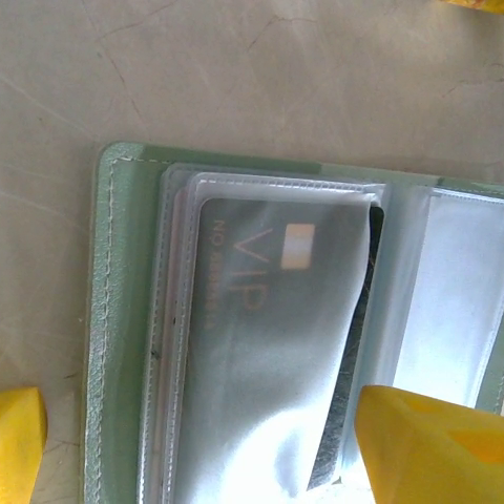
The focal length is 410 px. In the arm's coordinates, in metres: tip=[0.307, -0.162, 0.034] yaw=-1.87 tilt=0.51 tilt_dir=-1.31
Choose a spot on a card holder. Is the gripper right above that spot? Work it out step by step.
Card holder: pixel (110, 315)
Spot straight below the gripper: (197, 406)
Offset right in the image ≈ -0.016 m
Offset up in the image ≈ 0.021 m
Image right, in the arm's axes = (cos(yaw), sin(yaw)) = (cos(-1.87), sin(-1.87)) = (-0.295, -0.956)
Image up, in the arm's axes = (-sin(yaw), cos(yaw)) = (0.956, -0.295)
Move = offset right × image right + offset up × image up = -0.016 × (-0.295, -0.956) + 0.021 × (0.956, -0.295) = (0.025, 0.009) m
Target = tip + move = (0.307, -0.162) + (0.025, 0.009) = (0.332, -0.153) m
Length of the move = √(0.025² + 0.009²) = 0.027 m
Lined up (within 0.02 m)? 0.027 ≥ 0.02, so no
